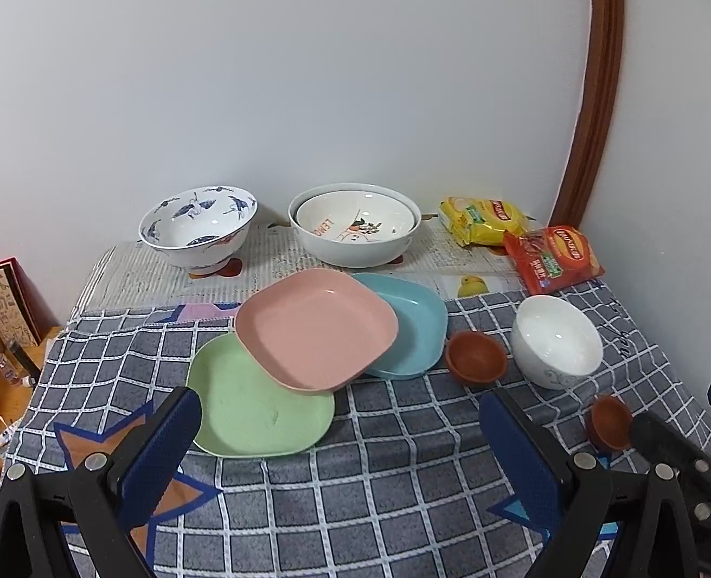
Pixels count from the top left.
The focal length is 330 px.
1. Not the pixel distance, the real one: how far is the spot at <337, 194> from the spot at <422, 457>, in inches?
17.1 inches
2. Estimate the extra distance from the camera to the spot at <337, 194> compared with the spot at <109, 462>. I need it in inches.
19.6 inches
3. The spot at <109, 462> and the spot at <571, 173>: distance, in inches?
33.8 inches
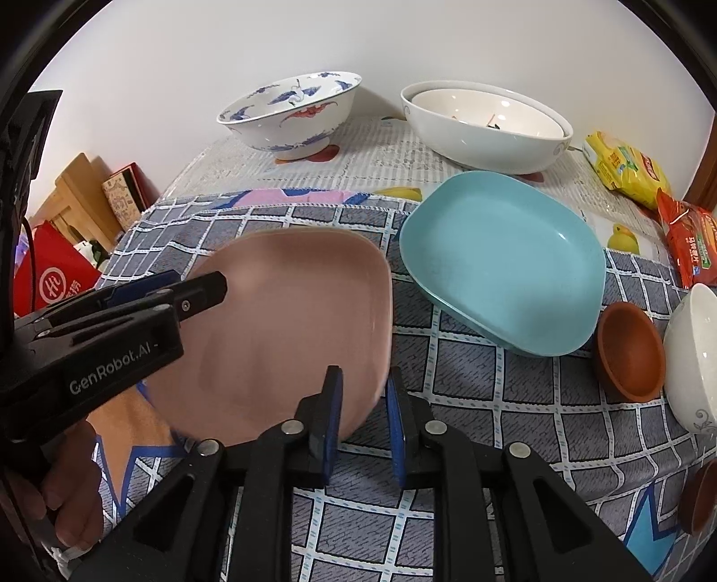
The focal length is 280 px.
4. Not the pixel distance, the real one: how far is the spot at <381, 238> from the spot at <315, 323>, in inches?
3.4 inches
5. The spot at <143, 305> and the spot at <341, 277>: distance, in inches?
4.4 inches
